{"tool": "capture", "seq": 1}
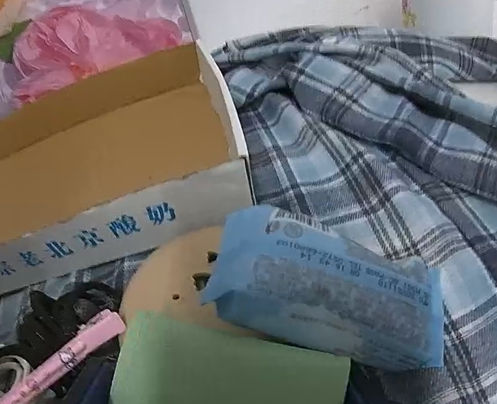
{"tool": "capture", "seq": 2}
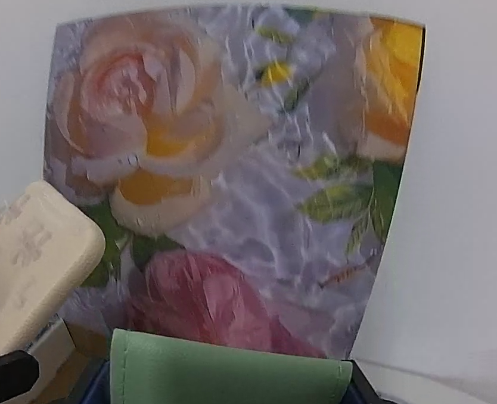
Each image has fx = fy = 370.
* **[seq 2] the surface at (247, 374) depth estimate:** 92 millimetres
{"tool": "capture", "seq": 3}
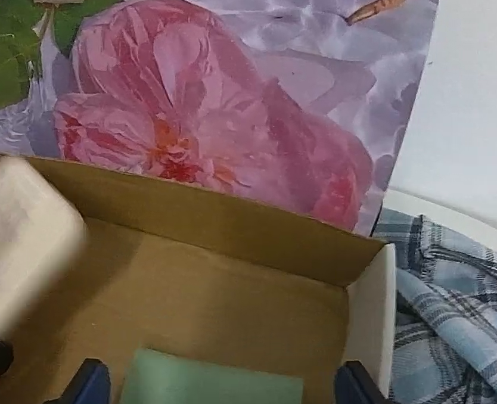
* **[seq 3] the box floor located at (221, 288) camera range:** 163 millimetres
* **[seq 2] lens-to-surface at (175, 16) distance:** 236 millimetres
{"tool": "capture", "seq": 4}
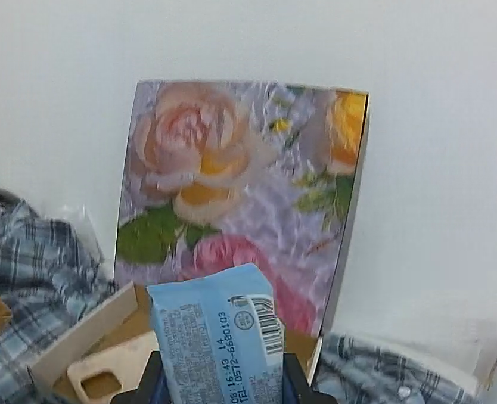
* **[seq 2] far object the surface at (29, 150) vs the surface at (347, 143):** the surface at (29, 150)
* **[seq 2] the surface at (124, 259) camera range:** 282 millimetres
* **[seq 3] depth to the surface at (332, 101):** 144 millimetres
